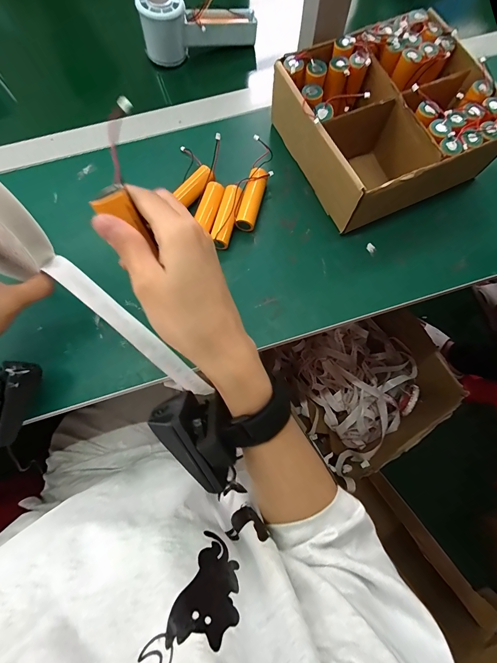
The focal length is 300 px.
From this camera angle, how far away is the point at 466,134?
28.8 centimetres

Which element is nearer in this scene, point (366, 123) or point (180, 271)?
point (180, 271)

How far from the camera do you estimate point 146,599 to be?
0.575 ft

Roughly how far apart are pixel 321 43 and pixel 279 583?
1.606ft

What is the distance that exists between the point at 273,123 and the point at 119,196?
0.977 feet

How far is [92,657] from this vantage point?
6.25 inches

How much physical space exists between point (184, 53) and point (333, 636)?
0.608m

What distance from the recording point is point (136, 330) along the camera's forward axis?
27.3 cm

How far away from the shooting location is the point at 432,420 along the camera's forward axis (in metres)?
0.679

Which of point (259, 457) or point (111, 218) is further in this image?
point (259, 457)

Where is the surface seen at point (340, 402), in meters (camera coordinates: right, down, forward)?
(0.230, 0.176, 0.761)

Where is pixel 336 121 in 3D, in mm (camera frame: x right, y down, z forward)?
(89, -214, 300)

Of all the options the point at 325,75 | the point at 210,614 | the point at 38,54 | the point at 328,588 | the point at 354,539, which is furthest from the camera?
the point at 38,54

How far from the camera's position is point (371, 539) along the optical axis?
0.268m

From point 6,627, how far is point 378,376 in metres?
0.822

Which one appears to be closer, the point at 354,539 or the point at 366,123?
the point at 354,539

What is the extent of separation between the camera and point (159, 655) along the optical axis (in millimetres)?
152

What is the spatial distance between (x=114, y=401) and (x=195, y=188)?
0.325m

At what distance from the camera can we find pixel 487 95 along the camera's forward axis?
30.0 cm

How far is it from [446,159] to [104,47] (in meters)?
0.944

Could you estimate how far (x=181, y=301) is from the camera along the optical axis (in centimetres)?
16.8

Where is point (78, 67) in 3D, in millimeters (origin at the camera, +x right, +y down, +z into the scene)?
(-449, -699, 788)

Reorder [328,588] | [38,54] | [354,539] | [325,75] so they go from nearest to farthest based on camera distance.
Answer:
[328,588] < [354,539] < [325,75] < [38,54]
